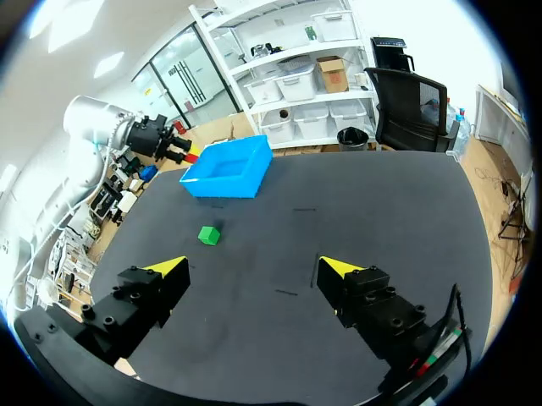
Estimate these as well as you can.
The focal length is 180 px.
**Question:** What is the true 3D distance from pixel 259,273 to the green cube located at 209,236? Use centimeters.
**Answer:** Approx. 13.1cm

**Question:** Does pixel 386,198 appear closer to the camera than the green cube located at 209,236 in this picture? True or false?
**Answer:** True

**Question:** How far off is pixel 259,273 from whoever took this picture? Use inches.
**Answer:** Approx. 11.2in

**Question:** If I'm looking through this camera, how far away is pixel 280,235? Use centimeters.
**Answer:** Approx. 32.2cm

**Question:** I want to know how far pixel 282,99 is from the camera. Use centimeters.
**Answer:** Approx. 132.5cm

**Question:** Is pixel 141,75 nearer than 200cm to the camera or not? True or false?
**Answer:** False

